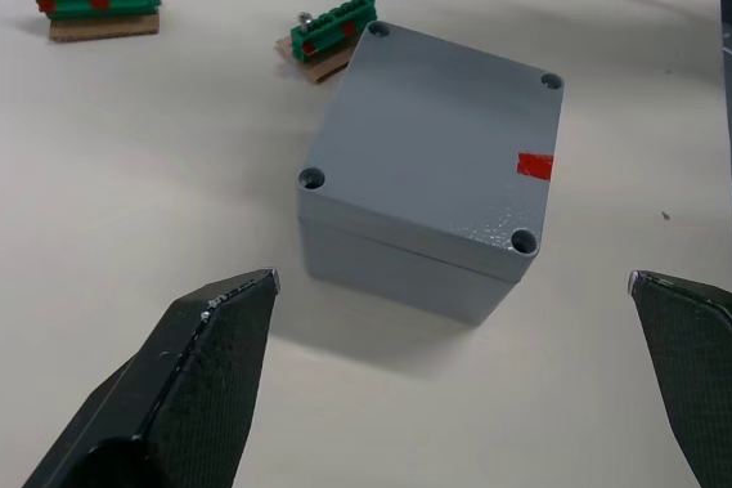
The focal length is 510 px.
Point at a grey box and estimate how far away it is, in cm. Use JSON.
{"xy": [422, 214], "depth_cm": 14.3}
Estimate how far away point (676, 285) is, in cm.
8.8
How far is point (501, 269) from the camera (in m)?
0.150
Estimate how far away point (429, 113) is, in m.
0.162
